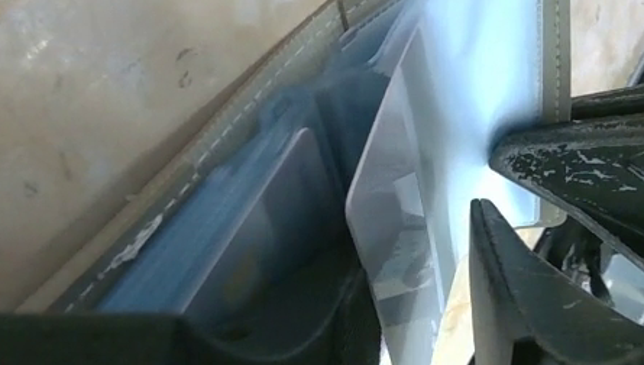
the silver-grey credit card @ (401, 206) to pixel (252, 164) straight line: 3.5 cm
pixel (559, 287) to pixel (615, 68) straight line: 26.2 cm
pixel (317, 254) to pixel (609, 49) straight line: 23.4 cm
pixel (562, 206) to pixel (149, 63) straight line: 12.3 cm
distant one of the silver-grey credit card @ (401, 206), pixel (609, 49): pixel (609, 49)
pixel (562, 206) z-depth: 17.1 cm
